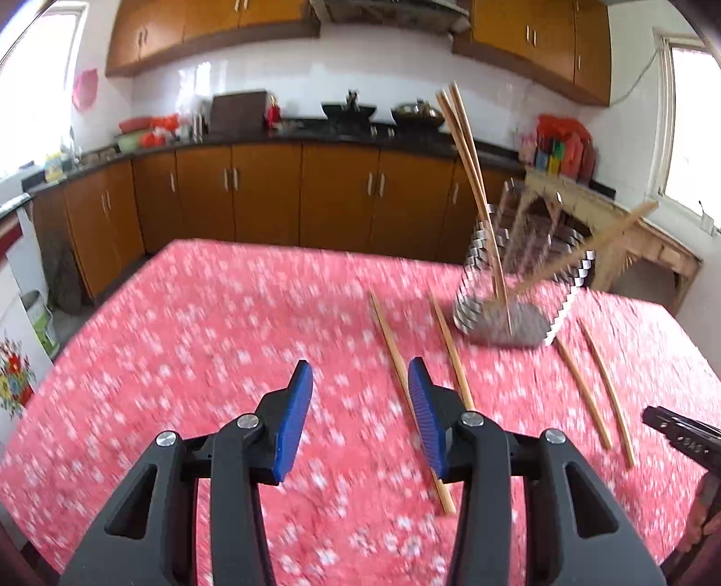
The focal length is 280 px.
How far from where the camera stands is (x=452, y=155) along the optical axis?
4.044 feet

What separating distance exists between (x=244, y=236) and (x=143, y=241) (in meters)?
0.81

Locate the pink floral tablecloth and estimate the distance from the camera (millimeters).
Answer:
(201, 341), 252 millimeters

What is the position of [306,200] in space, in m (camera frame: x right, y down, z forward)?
(-0.277, -0.473, 1.382)

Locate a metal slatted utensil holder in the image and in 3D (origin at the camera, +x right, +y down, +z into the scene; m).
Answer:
(477, 253), at (0.123, -0.042, 0.279)

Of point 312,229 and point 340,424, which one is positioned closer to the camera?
point 340,424

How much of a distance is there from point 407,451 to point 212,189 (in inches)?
62.06

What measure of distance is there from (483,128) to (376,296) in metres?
1.88

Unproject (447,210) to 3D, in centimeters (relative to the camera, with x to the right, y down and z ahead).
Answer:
(45.3, -42.9, 139.5)

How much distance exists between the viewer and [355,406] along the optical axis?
21.7 centimetres

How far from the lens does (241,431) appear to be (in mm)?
68

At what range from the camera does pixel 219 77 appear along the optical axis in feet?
4.61

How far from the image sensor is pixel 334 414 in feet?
0.68

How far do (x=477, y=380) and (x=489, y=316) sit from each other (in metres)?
0.09

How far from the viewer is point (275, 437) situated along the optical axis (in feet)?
0.23

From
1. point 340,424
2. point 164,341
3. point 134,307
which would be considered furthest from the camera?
point 134,307

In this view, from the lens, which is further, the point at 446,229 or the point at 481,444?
the point at 446,229

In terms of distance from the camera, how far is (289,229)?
147.3 cm

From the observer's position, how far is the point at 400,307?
338mm
